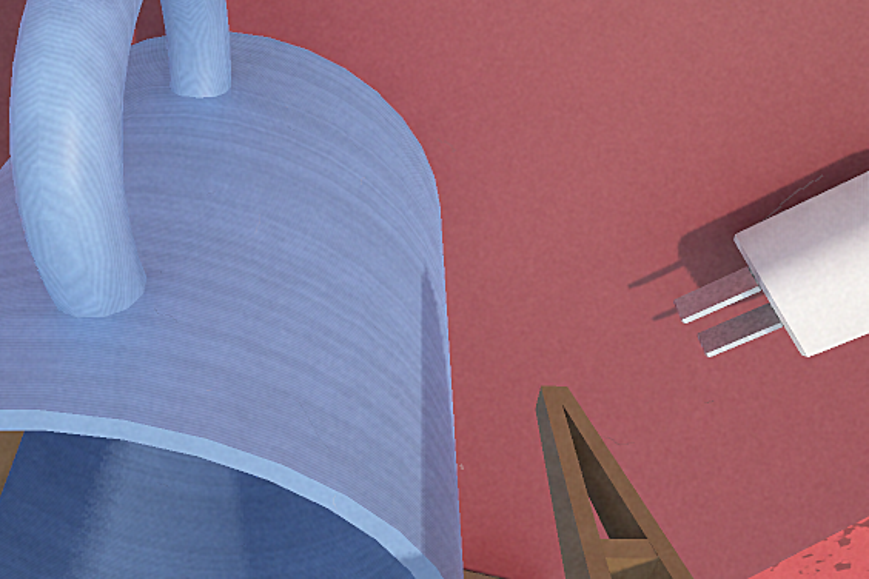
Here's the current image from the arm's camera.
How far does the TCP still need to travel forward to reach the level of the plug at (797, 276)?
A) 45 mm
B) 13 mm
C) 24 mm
A
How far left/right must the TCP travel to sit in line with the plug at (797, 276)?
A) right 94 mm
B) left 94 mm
A
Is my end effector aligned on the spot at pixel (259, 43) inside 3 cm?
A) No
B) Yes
B
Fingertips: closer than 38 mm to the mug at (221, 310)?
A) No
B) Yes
B
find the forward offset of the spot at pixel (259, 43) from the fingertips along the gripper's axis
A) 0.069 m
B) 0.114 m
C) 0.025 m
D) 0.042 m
A
